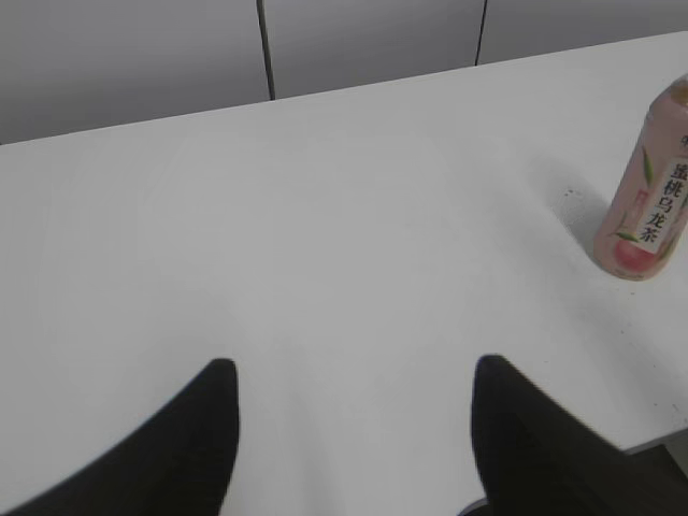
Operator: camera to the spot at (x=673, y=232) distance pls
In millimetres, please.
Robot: That's 403 millimetres.
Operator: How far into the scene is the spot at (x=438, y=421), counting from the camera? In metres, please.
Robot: It's roughly 0.37 metres from the lens.
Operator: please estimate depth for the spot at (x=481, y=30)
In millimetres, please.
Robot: Close to 795 millimetres.
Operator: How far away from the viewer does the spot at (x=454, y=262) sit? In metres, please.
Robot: 0.47 metres from the camera.
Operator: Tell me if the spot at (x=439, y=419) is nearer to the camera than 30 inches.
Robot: yes
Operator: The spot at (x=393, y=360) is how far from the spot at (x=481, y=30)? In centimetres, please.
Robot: About 59 centimetres apart.
